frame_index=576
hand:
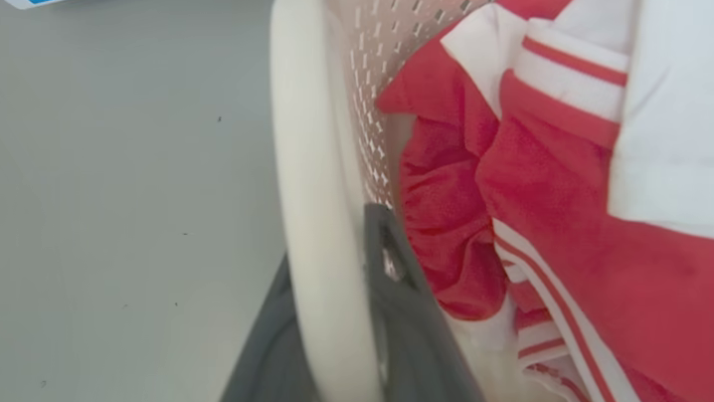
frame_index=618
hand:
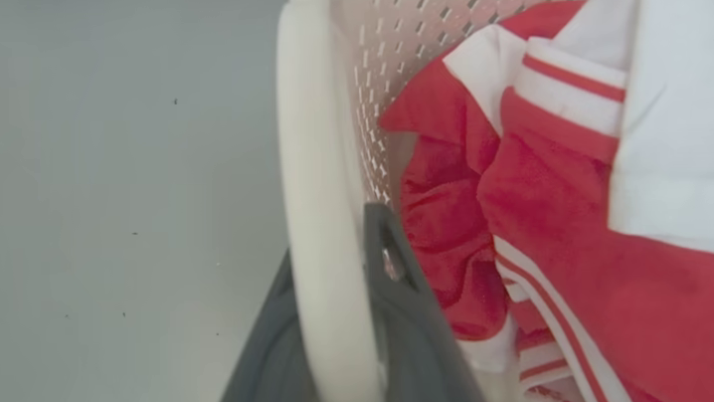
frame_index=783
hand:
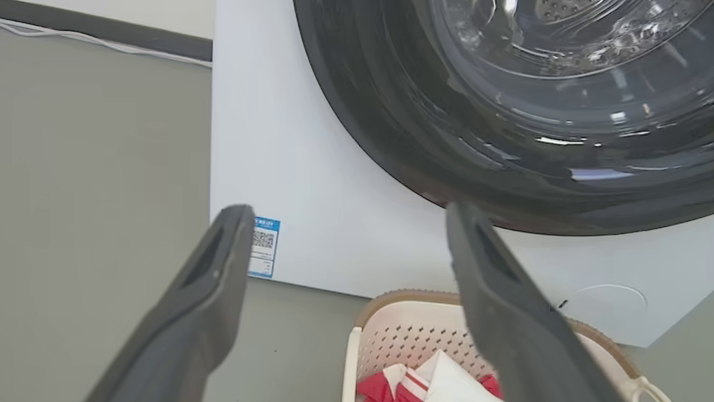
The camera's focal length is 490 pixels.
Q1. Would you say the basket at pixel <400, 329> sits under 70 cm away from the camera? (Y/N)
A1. Y.

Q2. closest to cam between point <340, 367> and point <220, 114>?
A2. point <220, 114>

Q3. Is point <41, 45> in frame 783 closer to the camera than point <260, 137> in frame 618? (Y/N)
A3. N.

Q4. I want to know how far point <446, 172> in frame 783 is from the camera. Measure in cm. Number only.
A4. 47.7

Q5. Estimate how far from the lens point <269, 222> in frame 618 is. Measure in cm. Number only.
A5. 24.4

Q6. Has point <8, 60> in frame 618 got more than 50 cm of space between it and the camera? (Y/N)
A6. N.

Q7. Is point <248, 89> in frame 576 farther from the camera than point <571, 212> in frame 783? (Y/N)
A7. N.

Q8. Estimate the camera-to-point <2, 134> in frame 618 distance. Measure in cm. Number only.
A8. 25.3

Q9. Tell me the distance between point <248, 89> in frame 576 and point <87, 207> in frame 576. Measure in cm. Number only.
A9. 11.7

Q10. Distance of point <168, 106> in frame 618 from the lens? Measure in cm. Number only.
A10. 25.4

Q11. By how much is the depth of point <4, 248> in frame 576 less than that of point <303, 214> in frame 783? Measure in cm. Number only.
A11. 25.1

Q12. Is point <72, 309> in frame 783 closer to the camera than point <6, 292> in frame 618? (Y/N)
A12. N.

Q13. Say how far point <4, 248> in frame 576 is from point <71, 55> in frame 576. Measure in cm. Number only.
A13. 12.1

